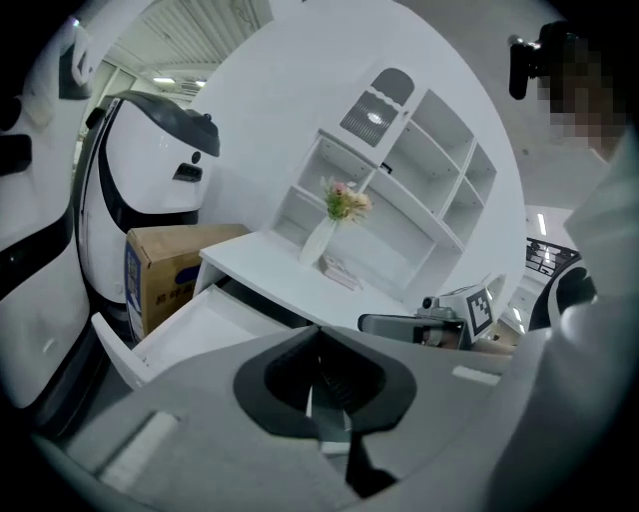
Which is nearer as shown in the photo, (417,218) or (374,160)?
(374,160)

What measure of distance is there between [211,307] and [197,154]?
0.614 meters

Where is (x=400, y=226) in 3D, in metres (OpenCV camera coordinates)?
(0.537, -0.180, 0.912)

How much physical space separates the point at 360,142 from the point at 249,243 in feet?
2.015

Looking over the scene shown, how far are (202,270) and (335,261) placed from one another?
653 millimetres

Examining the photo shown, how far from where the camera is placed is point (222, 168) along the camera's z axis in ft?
2.685

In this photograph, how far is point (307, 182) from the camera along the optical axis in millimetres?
830

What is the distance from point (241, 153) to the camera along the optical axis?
800mm

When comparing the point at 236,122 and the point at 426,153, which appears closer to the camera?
the point at 426,153

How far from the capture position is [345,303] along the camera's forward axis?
0.510 metres

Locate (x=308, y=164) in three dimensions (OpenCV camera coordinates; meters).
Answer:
(-0.053, -0.425, 0.654)

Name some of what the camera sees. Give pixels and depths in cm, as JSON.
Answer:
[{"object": "drawer", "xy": [189, 320], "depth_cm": 29.5}]

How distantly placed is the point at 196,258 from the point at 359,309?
59.7 cm

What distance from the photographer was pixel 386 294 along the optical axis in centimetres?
102.2

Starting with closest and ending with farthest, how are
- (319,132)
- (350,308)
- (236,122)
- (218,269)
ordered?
(218,269) < (350,308) < (319,132) < (236,122)

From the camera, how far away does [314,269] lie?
0.635 meters

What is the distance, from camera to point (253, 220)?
35.76 inches

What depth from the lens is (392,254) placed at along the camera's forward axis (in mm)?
958
